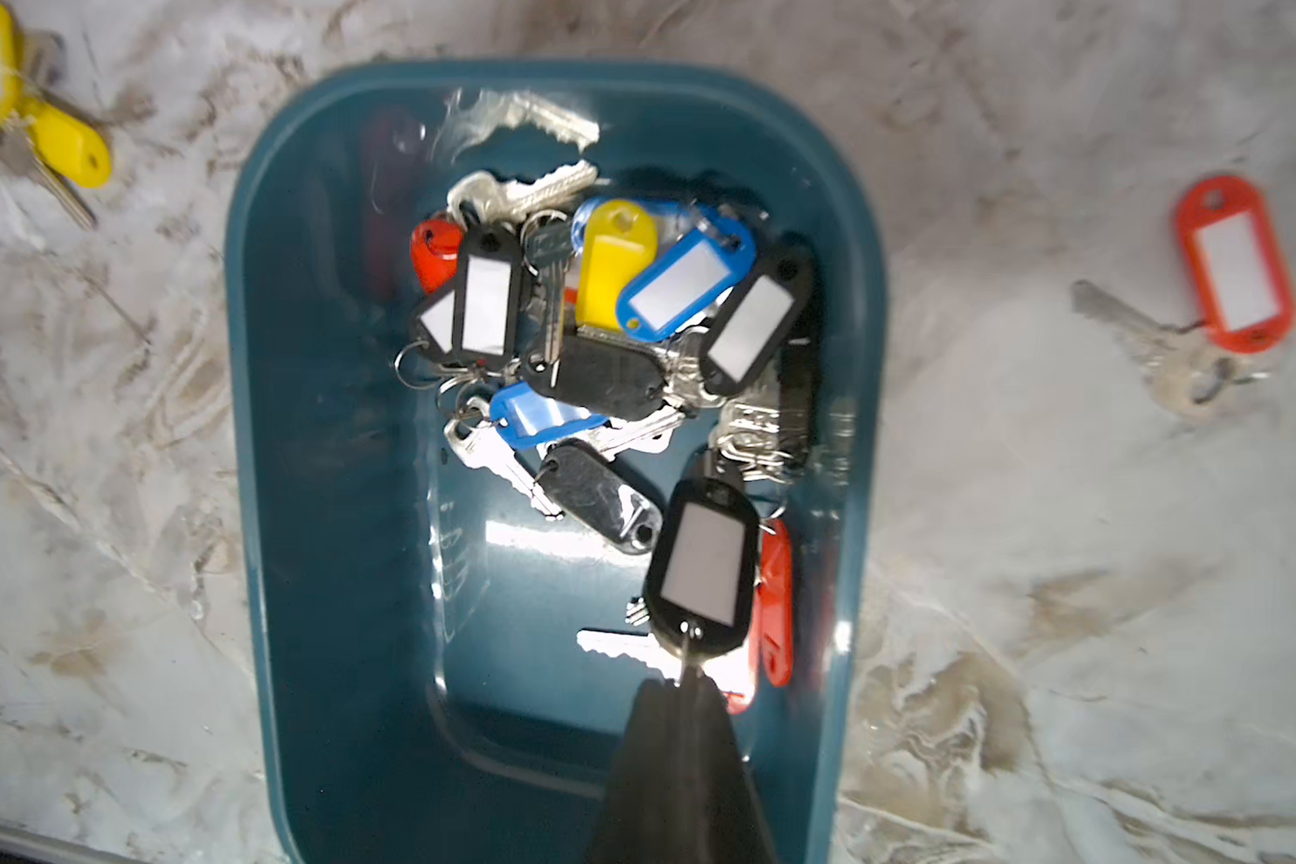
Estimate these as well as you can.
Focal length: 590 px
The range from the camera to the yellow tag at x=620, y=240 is 17.8 cm.
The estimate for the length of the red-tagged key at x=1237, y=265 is 4.9 cm.
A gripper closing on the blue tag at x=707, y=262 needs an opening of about 2.1 cm.
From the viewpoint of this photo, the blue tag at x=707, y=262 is 17.9 cm away.
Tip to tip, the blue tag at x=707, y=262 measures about 4.9 cm.
